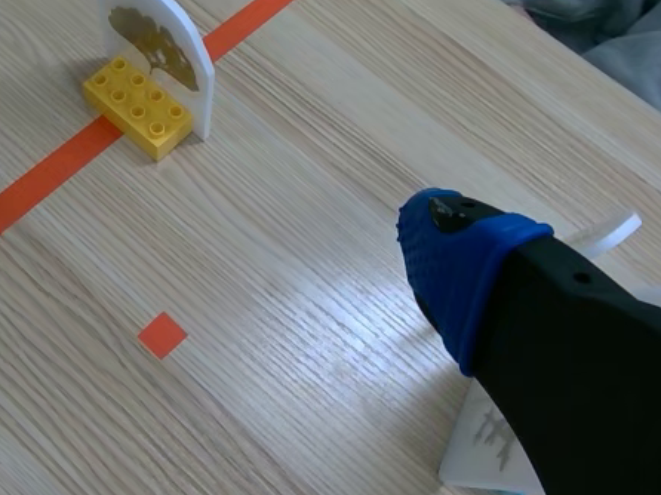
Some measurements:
Could you tell me the width of the yellow brick (m)? Number only.

0.036

